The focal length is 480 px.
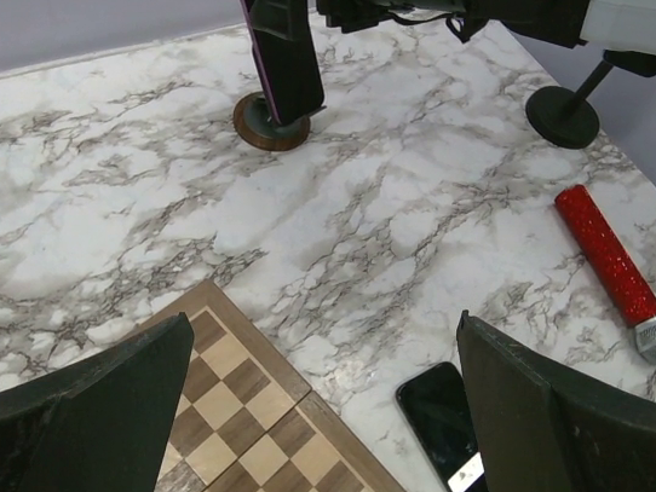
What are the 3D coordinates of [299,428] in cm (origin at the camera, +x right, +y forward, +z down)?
(-2.4, 39.6, 15.5)

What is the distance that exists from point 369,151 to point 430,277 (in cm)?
18.1

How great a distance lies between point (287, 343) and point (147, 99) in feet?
1.12

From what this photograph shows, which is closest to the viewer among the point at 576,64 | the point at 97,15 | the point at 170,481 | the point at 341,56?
the point at 170,481

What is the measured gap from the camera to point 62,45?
577mm

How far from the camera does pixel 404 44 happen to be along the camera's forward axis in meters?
0.72

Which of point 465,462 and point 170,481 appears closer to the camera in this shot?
point 170,481

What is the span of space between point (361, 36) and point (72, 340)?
0.56 meters

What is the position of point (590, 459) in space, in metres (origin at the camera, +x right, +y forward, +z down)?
(0.040, 0.069, 0.033)

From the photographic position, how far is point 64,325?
42.9cm

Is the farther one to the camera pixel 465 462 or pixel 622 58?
pixel 622 58

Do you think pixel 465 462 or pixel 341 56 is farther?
pixel 341 56

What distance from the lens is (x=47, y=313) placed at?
0.43 meters

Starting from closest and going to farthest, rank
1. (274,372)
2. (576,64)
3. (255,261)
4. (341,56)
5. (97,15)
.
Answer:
(274,372)
(255,261)
(97,15)
(341,56)
(576,64)

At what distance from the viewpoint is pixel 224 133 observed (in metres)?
0.57

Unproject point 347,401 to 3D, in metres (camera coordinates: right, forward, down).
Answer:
(0.019, 0.440, 0.147)

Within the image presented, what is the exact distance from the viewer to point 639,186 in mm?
665

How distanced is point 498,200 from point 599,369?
9.15 inches

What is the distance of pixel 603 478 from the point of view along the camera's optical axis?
0.214 feet

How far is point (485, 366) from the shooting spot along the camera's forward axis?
120mm

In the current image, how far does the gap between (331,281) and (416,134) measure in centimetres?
25.2

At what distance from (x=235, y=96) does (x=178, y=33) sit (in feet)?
0.42

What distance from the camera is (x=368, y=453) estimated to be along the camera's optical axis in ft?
1.30
